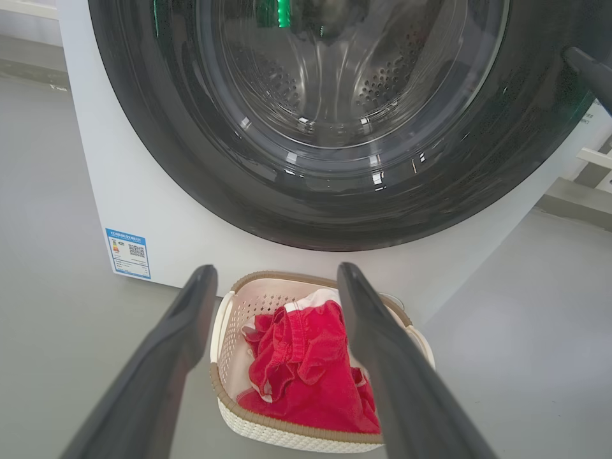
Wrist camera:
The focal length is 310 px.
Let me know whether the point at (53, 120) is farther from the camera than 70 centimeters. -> Yes
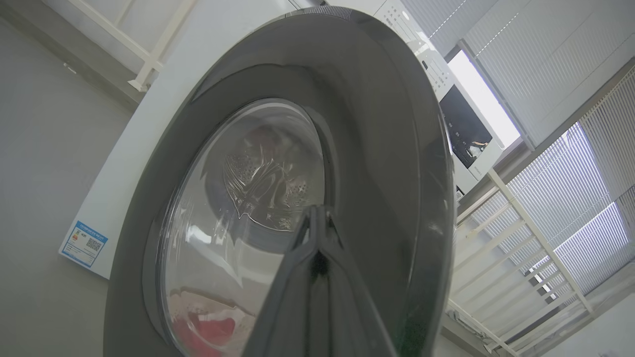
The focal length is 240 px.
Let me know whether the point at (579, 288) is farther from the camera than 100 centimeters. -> Yes
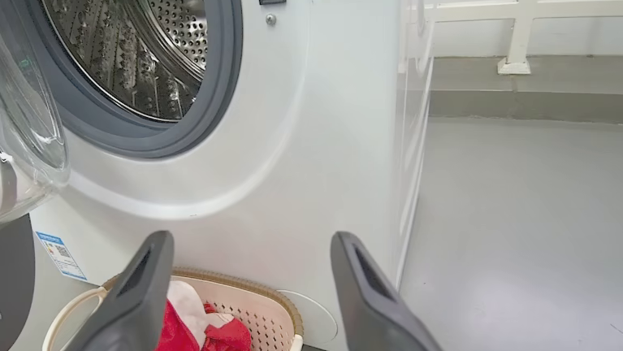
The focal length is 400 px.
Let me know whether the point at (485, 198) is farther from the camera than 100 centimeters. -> No
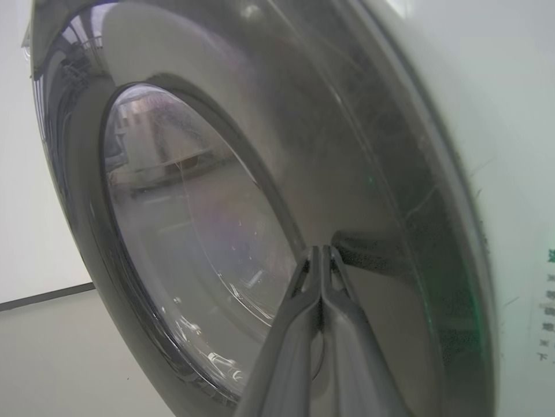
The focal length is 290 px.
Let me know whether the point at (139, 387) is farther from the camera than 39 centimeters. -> Yes
